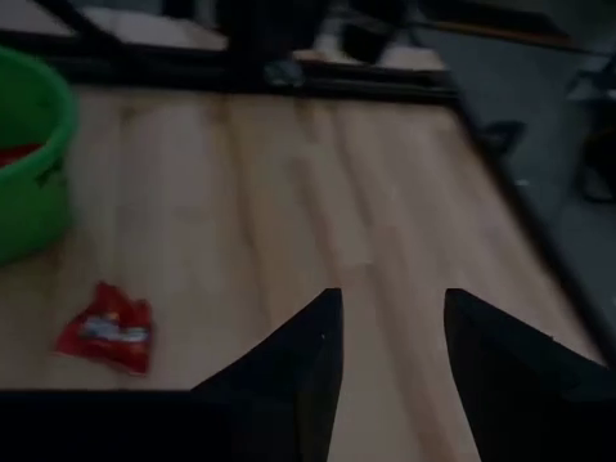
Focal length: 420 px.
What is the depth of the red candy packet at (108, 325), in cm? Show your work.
Physical size ≈ 6.6 cm
Edge pixels: (77, 316), (151, 338)
Size in the image = √((151 - 77)² + (338 - 316)²) = 77 px
Distance from the camera = focal length · physical size / size in the image = 420 · 6.6 / 77 = 36.0 cm
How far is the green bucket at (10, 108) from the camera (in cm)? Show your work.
Physical size ≈ 17.4 cm
Edge pixels: (10, 50), (10, 259)
Size in the image = 259 - 50 = 209 px
Distance from the camera = focal length · physical size / size in the image = 420 · 17.4 / 209 = 35.0 cm
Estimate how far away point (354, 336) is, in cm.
43.2
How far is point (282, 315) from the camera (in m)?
0.421
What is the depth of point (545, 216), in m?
2.040
